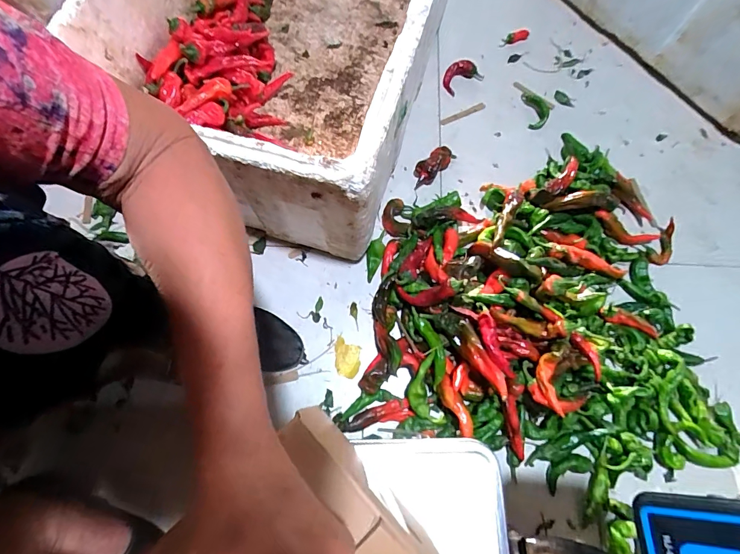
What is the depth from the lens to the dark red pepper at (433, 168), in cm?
70.6
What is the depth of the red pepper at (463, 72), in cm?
78.1
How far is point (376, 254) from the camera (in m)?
0.65
